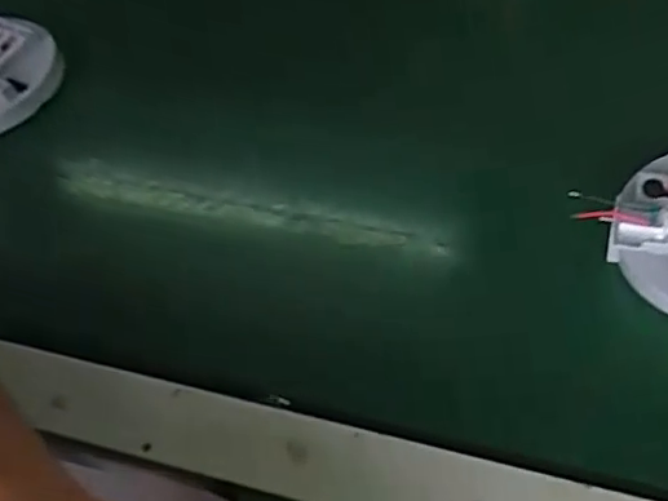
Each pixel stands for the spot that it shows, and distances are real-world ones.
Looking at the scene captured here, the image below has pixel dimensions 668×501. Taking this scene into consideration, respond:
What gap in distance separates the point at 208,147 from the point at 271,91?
0.13m

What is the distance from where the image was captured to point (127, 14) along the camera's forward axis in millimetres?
817

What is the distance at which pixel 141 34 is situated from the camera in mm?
818

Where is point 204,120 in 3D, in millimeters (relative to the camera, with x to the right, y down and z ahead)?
(-144, -150, 924)

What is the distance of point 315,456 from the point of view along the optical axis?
0.35 metres

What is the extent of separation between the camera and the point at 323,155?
35.77 inches

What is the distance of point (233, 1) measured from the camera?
76.4 cm

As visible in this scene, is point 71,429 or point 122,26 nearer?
point 71,429

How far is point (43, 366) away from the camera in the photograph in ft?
1.36

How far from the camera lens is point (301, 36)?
0.78 m

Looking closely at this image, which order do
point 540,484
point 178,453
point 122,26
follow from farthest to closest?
point 122,26, point 178,453, point 540,484

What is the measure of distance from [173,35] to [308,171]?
0.664 ft

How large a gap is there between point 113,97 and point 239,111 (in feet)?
0.45

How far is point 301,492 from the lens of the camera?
13.61 inches

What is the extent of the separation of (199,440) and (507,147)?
487 millimetres

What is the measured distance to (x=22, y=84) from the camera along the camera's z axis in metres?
0.54

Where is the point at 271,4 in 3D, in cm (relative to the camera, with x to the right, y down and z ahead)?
(-5.3, -22.9, 73.4)

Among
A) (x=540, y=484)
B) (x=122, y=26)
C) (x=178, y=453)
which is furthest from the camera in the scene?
(x=122, y=26)

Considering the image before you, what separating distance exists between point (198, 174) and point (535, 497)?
0.74m

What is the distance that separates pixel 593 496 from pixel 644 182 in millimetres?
169

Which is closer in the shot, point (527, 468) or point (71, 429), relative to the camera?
point (527, 468)

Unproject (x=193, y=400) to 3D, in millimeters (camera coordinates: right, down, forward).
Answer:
(-66, 74, 384)
